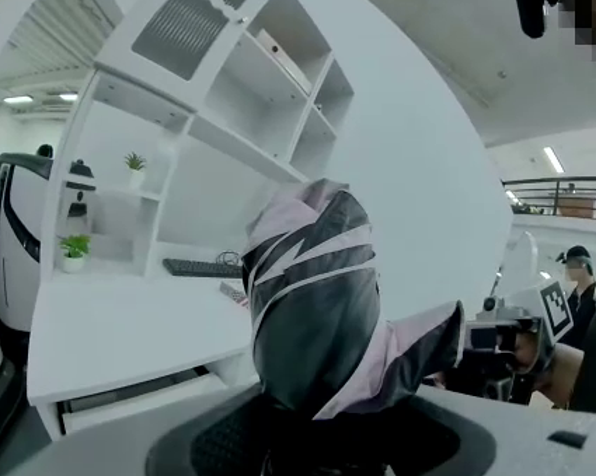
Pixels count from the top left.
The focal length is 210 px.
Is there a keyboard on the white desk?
Yes, there is.
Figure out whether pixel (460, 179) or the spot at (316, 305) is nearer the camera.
the spot at (316, 305)
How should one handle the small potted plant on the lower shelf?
Grasp it gently by its white pot and keep it upright, avoiding the leaves.
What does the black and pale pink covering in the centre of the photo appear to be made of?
Flexible fabric or synthetic material
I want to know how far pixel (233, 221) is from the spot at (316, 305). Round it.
113 centimeters
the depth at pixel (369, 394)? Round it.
7 centimeters
